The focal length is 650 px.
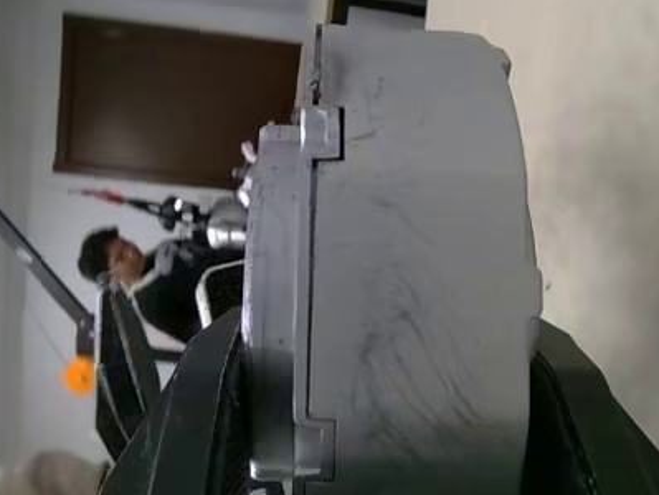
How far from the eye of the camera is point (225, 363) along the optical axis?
79 millimetres

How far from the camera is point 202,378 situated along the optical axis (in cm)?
7.6

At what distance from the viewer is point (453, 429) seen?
0.240 feet

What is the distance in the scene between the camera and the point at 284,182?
0.270ft

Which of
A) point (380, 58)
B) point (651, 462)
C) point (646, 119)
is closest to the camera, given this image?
point (651, 462)

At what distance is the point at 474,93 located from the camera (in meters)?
0.09

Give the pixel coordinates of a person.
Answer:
(116,266)

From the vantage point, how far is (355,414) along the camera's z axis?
73mm

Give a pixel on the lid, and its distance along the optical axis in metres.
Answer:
(278, 315), 0.077 metres

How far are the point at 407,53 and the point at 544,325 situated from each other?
0.137ft

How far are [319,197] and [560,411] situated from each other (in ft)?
0.12

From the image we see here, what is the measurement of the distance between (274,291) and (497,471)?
3.2 cm

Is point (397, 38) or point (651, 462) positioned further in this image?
point (397, 38)

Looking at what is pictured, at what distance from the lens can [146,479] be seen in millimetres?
65

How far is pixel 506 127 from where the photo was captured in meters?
0.08

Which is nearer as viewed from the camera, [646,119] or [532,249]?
[532,249]

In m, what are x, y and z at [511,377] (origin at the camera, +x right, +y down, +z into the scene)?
(0.020, 0.014, 0.073)

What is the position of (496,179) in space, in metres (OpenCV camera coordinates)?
(0.020, -0.008, 0.078)
